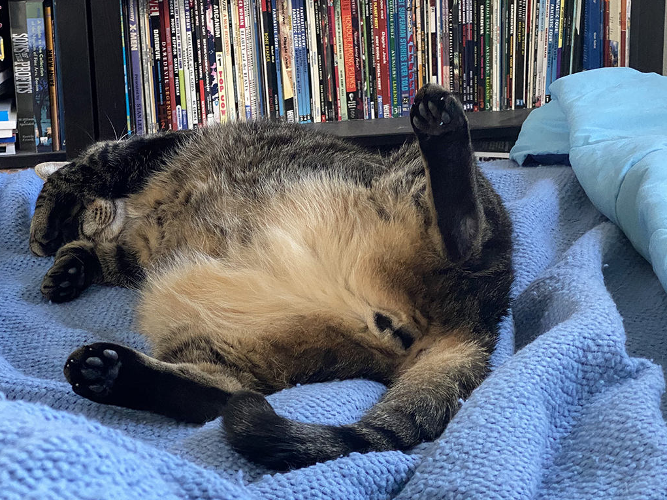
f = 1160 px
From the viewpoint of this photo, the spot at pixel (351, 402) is 101 cm away.
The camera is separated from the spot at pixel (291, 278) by 114 cm.
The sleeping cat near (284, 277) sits 114 cm from the camera.
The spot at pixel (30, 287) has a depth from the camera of 128 cm.
